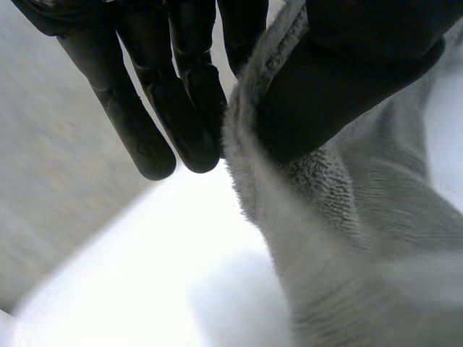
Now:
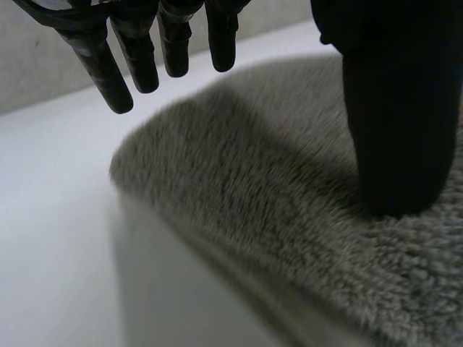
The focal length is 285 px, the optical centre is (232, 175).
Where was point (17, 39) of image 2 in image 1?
[98, 169]
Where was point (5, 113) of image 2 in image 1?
[103, 228]
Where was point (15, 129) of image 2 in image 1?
[124, 240]
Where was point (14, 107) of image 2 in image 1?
[108, 221]
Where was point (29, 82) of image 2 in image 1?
[113, 198]
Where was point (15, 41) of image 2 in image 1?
[97, 171]
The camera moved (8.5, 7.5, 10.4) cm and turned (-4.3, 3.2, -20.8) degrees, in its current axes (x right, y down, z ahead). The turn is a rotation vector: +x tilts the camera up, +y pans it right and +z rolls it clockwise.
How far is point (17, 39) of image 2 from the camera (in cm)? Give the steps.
Match in image 1: (98, 169)
Lens distortion: small
Corrected for the turn = (98, 169) rotated by (4.3, -3.2, 20.8) degrees = (92, 95)
Disparity in x = 92 − 17 = 75 px
Pixels from centre = 92 − 232 = -140 px
Depth = (focal length × move right − pixels from centre × move ahead) / disparity = (285 × 8.5 − (-140) × 10.4) / 75 = (2422.5 − (-1456)) / 75 = 3878.5 / 75 = 51.7 cm
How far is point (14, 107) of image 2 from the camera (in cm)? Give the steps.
Match in image 1: (108, 221)
Lens distortion: small
Corrected for the turn = (108, 221) rotated by (4.3, -3.2, 20.8) degrees = (85, 150)
Disparity in x = 85 − 14 = 71 px
Pixels from centre = 85 − 232 = -147 px
Depth = (focal length × move right − pixels from centre × move ahead) / disparity = (285 × 8.5 − (-147) × 10.4) / 71 = (2422.5 − (-1528.8)) / 71 = 3951.3 / 71 = 55.7 cm
